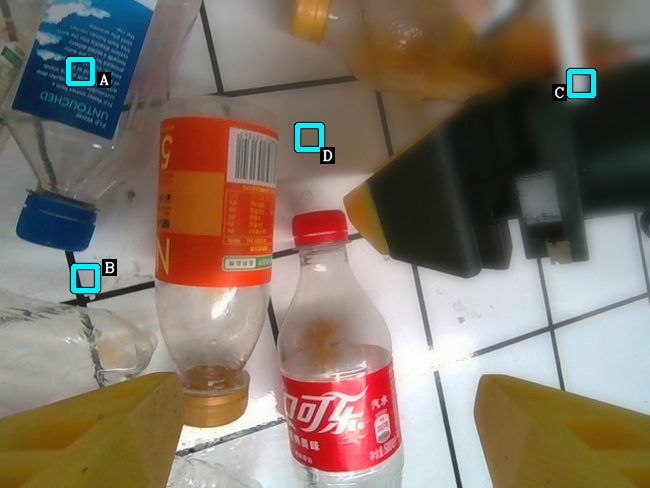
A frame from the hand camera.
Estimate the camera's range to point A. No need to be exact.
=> Its depth is about 0.17 metres.
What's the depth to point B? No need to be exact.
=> About 0.22 metres.
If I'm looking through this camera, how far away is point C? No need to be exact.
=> Looks like 0.13 metres.
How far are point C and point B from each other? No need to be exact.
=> approx 0.25 metres
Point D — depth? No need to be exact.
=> It's roughly 0.25 metres from the lens.
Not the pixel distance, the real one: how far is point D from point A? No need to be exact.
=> Straight line: 0.13 metres.
